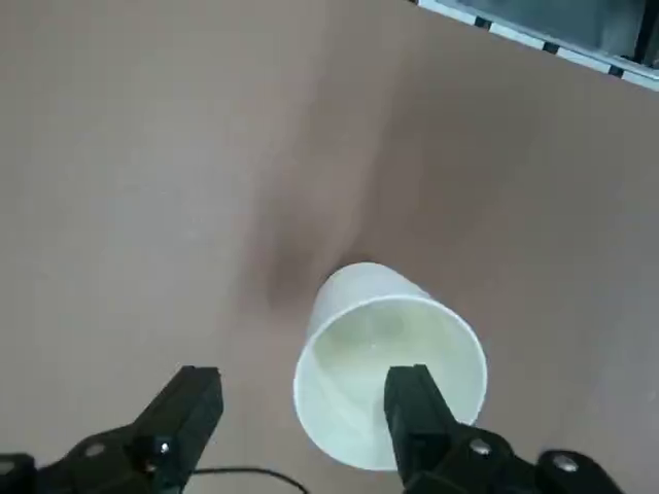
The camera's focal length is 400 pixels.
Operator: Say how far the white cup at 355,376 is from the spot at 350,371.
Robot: 0.4 centimeters
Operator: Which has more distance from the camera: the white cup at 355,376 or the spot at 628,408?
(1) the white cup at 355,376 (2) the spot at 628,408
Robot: (2) the spot at 628,408
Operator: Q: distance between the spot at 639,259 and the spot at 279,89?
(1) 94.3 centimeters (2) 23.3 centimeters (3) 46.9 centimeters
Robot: (2) 23.3 centimeters
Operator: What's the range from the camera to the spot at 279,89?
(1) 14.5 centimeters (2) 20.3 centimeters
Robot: (2) 20.3 centimeters
